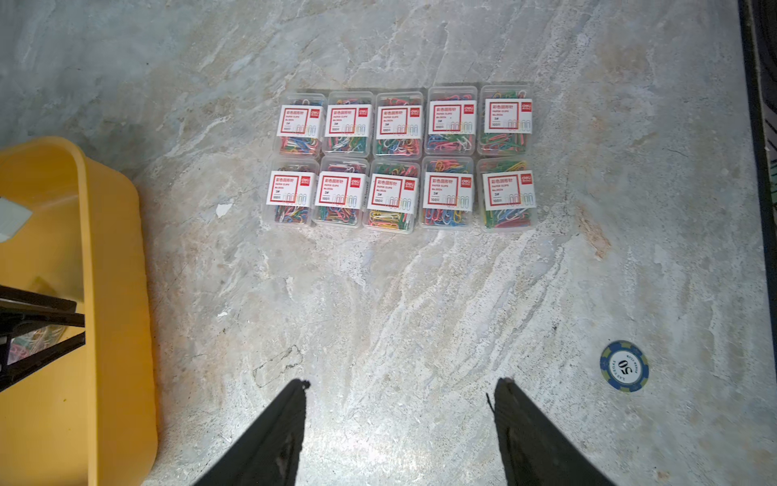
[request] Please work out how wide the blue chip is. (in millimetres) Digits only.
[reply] 40
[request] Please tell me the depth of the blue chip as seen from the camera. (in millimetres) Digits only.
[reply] 252
